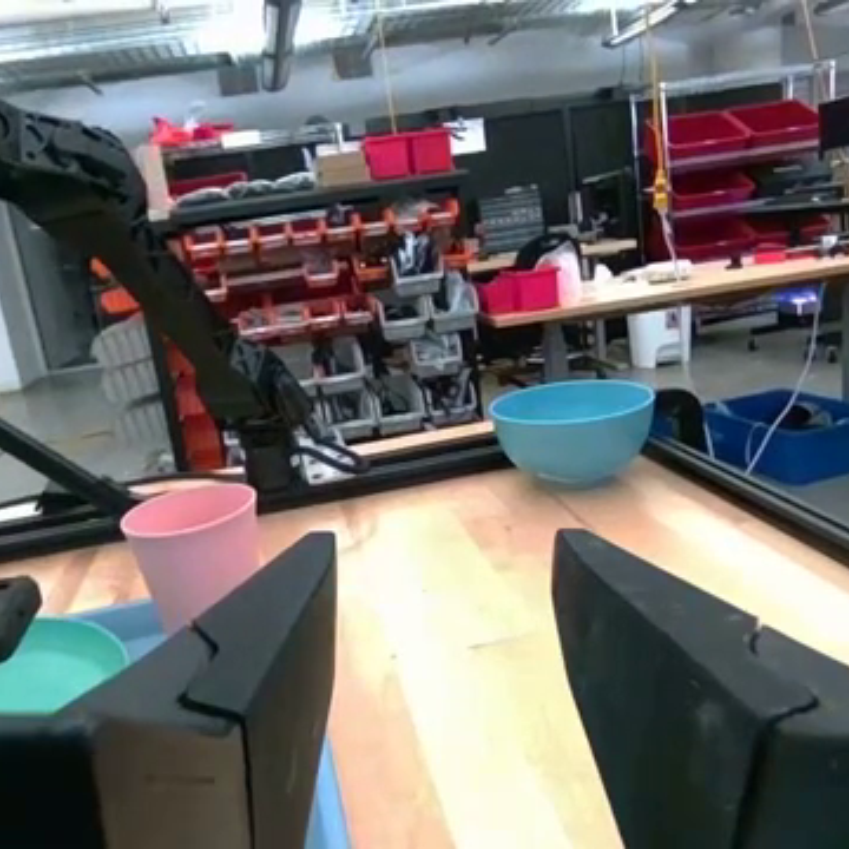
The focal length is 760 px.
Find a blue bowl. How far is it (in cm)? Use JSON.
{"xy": [571, 430], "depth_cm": 65.8}
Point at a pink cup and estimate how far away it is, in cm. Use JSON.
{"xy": [194, 541], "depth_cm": 45.1}
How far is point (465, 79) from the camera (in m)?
4.809
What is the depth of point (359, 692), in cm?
44.1
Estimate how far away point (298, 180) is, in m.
2.337
